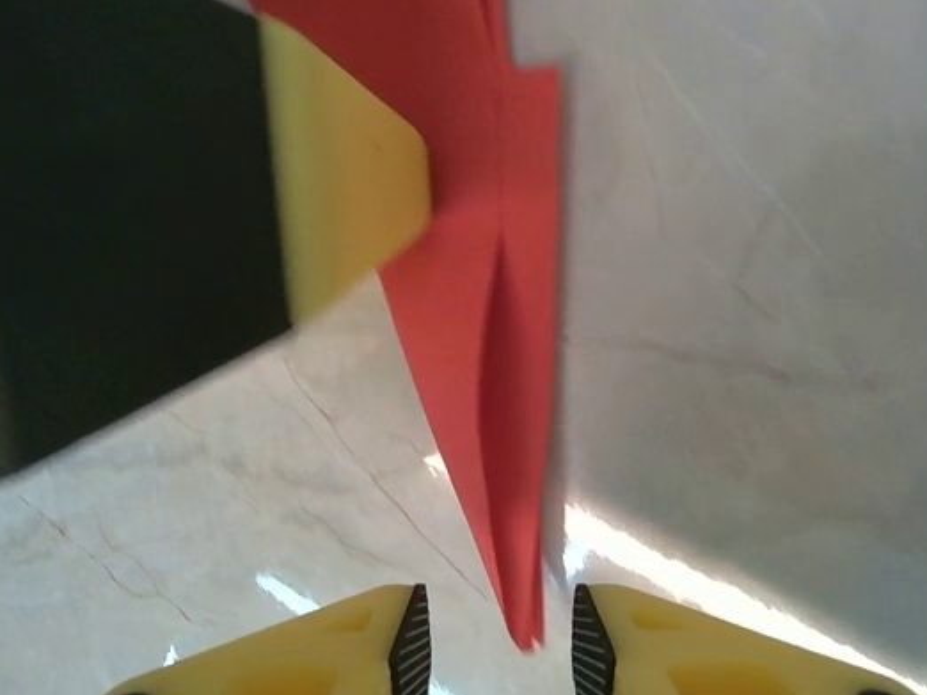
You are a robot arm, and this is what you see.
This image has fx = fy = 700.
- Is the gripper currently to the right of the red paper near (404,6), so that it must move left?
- Yes.
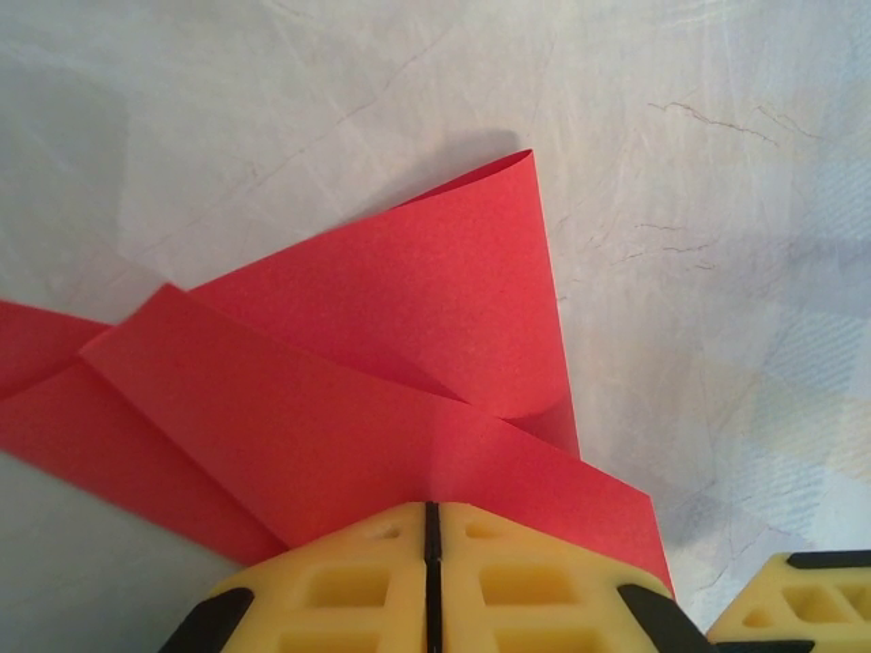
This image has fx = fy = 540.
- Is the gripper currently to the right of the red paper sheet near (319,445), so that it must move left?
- Yes.
